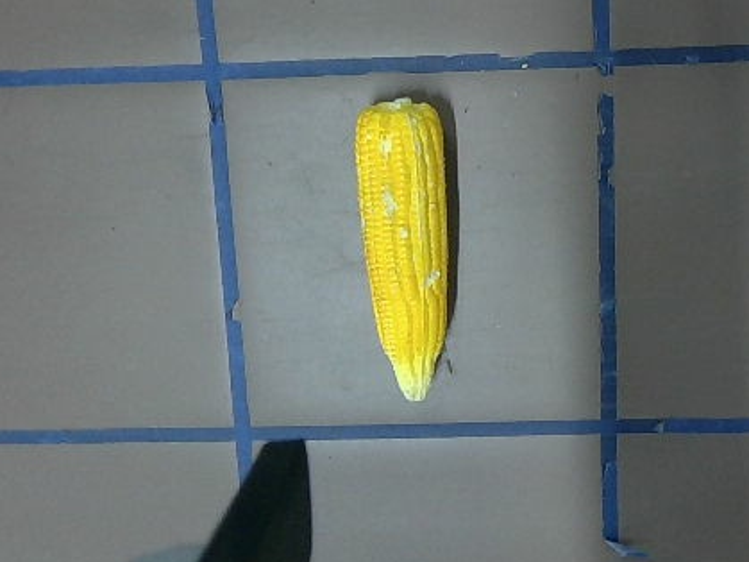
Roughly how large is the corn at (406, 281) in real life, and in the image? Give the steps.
Actual size ≈ 18.3 cm
Edge pixels: (396, 101), (413, 399)
Apparent size = √((413 - 396)² + (399 - 101)²) = 298 px
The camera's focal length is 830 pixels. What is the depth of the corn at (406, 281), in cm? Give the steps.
Depth = focal length · actual size / apparent size = 830 · 18.3 / 298 = 51.0 cm
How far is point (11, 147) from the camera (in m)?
0.52
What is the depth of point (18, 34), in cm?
50.4
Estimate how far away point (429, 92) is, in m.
0.51
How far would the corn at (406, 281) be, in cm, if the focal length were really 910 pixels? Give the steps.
Depth = focal length · actual size / apparent size = 910 · 18.3 / 298 = 55.9 cm
